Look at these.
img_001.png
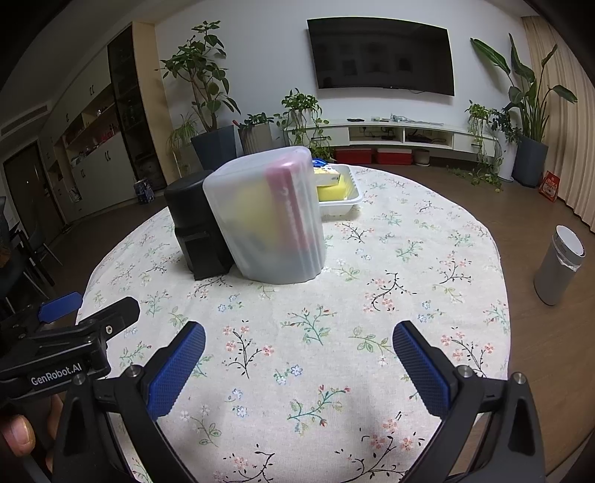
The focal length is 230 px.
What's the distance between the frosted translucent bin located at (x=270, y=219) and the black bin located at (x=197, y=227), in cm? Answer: 9.6cm
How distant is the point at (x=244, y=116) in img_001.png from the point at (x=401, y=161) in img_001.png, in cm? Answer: 152.0cm
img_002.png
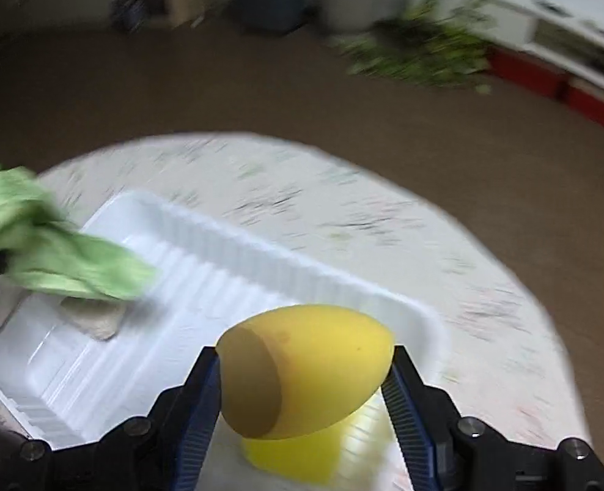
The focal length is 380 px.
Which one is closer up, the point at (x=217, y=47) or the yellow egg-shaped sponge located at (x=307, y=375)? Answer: the yellow egg-shaped sponge located at (x=307, y=375)
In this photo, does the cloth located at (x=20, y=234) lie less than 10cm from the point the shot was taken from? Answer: no
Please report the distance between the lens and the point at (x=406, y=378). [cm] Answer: 9.5cm
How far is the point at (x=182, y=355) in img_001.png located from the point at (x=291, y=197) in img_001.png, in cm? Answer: 14.8cm
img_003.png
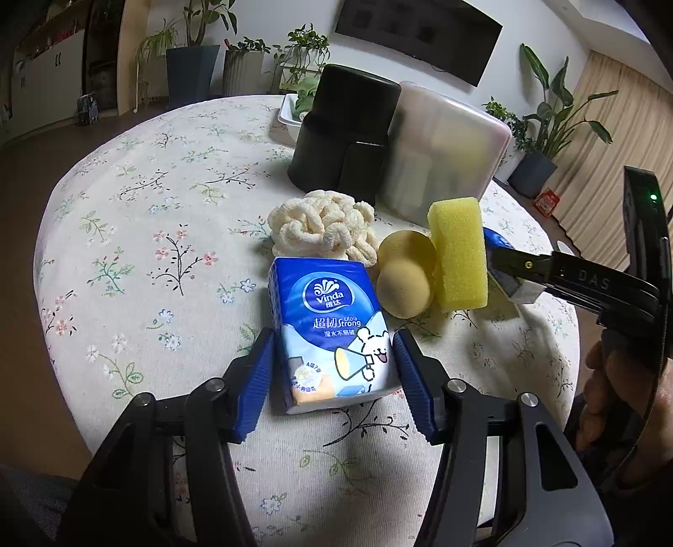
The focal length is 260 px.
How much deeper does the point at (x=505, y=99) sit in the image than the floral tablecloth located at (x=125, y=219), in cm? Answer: 155.5cm
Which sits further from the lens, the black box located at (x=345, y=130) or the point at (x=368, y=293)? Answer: the black box located at (x=345, y=130)
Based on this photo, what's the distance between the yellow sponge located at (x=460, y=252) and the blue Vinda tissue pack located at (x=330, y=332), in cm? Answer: 8.0cm
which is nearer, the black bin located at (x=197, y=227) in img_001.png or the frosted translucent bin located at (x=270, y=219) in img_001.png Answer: the frosted translucent bin
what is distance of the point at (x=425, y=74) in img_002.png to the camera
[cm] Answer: 133.1cm
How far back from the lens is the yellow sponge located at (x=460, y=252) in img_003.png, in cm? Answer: 12.7cm
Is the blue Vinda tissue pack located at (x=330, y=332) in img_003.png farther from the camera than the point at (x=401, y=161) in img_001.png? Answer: no
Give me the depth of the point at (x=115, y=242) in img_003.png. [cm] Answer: 13.3cm
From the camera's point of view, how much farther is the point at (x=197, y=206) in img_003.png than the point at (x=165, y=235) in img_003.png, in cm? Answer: 2.6cm
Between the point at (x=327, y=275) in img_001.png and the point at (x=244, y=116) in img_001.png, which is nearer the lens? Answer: the point at (x=327, y=275) in img_001.png
